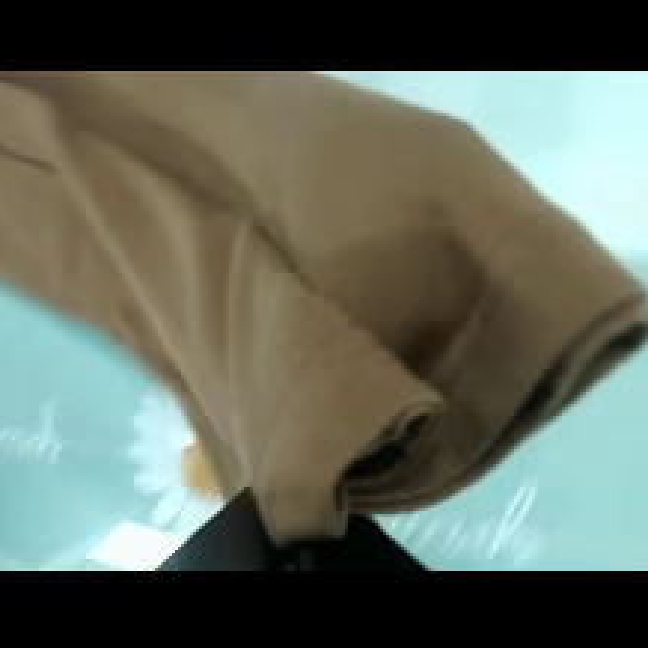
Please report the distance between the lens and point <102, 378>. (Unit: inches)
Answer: around 17.4 in
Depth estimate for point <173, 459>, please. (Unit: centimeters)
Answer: around 42.2 cm
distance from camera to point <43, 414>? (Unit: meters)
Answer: around 0.474 m
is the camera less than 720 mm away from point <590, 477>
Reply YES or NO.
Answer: YES
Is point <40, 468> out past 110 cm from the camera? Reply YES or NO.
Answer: NO
